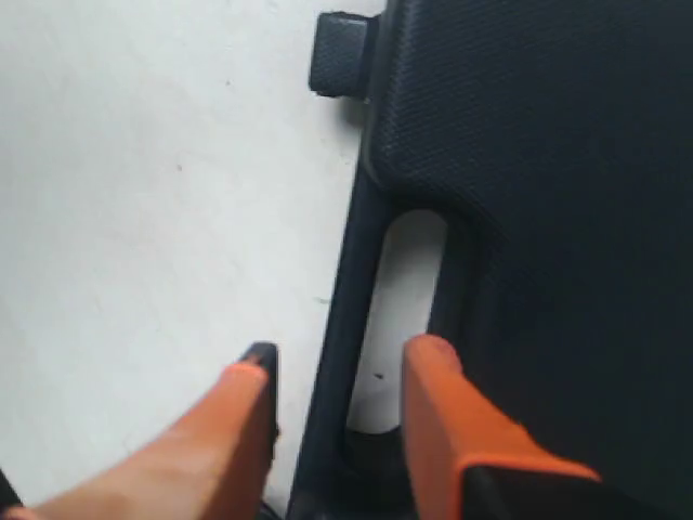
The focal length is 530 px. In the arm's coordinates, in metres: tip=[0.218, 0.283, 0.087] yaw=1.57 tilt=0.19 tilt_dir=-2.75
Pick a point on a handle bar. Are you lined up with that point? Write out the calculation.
Handle bar: pixel (343, 282)
Going straight down, the gripper lands at: (351, 314)
Gap right in the picture: about -0.003 m
Gap up in the picture: about 0.010 m
Picture right, in the arm's axes = (cos(yaw), sin(yaw)) = (cos(1.57), sin(1.57)) = (0.001, 1.000)
Picture up, in the arm's axes = (-sin(yaw), cos(yaw)) = (-1.000, 0.001)
Move = gap right * picture right + gap up * picture up = -0.003 * (0.001, 1.000) + 0.010 * (-1.000, 0.001) = (-0.010, -0.003) m
Target = tip + move = (0.218, 0.283) + (-0.010, -0.003) = (0.208, 0.280) m
Distance to move = sqrt((-0.010)^2 + (-0.003)^2) = 0.010 m
Lined up (within 0.02 m)? 0.010 < 0.02, so yes
